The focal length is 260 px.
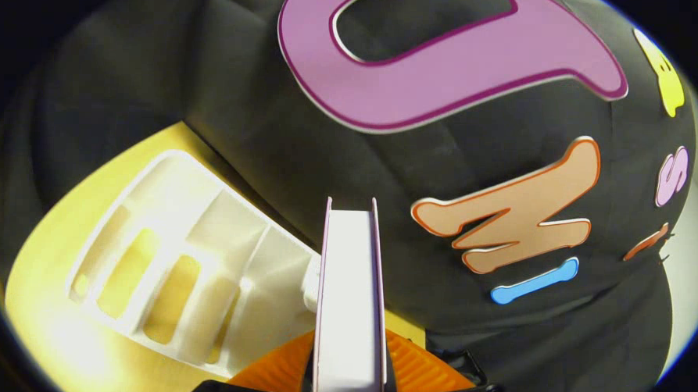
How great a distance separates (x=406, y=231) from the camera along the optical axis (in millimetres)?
379

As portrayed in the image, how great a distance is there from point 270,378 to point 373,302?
0.203 ft

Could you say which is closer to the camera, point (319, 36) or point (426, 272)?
point (319, 36)

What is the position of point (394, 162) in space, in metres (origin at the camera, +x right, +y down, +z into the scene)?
(0.055, -0.048, 0.299)

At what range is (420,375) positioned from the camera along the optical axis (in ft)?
0.234

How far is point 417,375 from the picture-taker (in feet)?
0.236

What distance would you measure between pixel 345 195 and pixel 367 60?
0.207m

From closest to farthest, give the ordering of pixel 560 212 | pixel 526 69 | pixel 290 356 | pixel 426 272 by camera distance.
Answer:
pixel 290 356 < pixel 526 69 < pixel 560 212 < pixel 426 272

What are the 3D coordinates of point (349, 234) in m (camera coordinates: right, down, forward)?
(0.000, 0.025, 0.141)

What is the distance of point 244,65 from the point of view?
0.244 meters

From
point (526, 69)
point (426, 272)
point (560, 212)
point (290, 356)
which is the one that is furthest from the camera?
point (426, 272)

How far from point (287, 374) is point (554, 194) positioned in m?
0.379

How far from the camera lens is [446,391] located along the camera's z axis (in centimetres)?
5.9

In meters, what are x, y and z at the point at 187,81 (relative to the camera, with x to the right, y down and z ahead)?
(-0.222, -0.190, 0.261)

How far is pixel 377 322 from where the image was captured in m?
0.099

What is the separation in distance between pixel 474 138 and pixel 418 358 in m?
0.255

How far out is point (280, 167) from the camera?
0.341 metres

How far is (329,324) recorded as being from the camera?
0.323ft

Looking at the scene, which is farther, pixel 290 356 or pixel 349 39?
pixel 349 39

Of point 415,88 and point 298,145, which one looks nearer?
point 415,88

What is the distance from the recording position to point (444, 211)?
12.90 inches

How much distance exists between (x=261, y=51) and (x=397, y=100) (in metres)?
0.168

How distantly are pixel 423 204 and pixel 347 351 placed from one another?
10.53 inches
